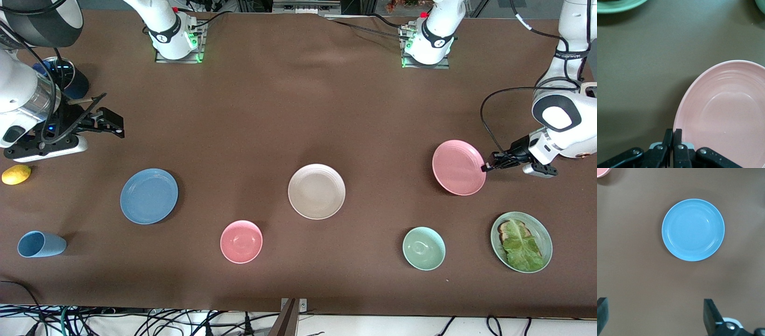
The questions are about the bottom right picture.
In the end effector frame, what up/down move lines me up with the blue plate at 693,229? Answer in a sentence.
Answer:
From the hand camera's perspective, the blue plate at 693,229 is offset from the gripper centerline by 2.4 inches up.
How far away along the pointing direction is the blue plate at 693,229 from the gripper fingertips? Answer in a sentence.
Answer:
The remaining forward travel before the fingers are even with the blue plate at 693,229 is 14.9 inches.
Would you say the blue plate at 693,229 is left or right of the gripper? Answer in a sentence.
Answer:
To center on the blue plate at 693,229, the arm must translate right.
